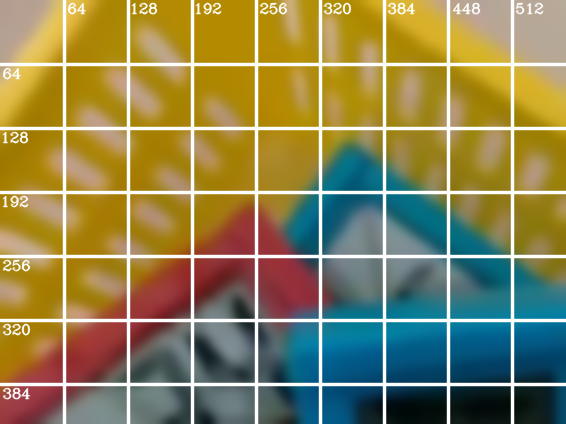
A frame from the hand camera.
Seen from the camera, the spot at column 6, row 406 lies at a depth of 117 millimetres.
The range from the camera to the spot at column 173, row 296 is 118 millimetres.
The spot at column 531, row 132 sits 115 millimetres from the camera.
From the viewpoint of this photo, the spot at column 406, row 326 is 92 millimetres away.
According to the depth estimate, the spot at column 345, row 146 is 150 millimetres from the camera.
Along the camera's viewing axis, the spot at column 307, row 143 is 167 millimetres out.
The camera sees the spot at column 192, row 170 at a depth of 155 millimetres.
